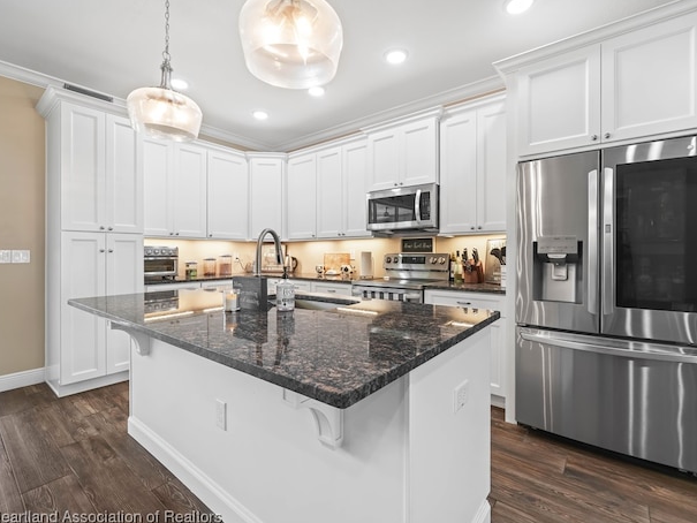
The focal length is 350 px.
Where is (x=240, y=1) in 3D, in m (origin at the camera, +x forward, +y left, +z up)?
(2.30, 0.71, 1.70)

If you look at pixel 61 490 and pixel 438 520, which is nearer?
pixel 438 520

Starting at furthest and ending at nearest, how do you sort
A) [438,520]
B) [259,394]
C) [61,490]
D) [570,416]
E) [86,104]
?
[86,104] → [570,416] → [61,490] → [259,394] → [438,520]

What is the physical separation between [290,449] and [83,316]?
288 cm

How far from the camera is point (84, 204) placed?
3.24m

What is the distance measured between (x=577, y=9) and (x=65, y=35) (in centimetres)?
368

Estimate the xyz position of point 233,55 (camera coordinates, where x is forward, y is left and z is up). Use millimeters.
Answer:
(2899, 945, 1693)

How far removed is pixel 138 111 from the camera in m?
1.90

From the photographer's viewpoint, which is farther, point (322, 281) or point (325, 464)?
point (322, 281)

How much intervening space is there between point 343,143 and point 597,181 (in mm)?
2806

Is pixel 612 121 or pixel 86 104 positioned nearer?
pixel 612 121

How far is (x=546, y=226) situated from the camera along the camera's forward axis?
7.71ft

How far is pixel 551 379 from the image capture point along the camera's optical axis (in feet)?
7.73

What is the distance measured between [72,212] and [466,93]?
3.83 metres

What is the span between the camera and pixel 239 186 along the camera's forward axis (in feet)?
15.4

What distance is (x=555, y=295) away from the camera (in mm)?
2343

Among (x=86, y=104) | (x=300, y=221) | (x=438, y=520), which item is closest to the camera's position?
(x=438, y=520)

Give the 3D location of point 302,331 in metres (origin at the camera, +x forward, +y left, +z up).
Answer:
(1.24, 0.16, -0.24)

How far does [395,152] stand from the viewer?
3751 millimetres

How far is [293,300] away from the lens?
168 cm

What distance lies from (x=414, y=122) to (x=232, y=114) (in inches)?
83.5

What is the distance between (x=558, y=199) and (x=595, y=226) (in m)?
0.28

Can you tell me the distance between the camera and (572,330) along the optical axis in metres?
2.27
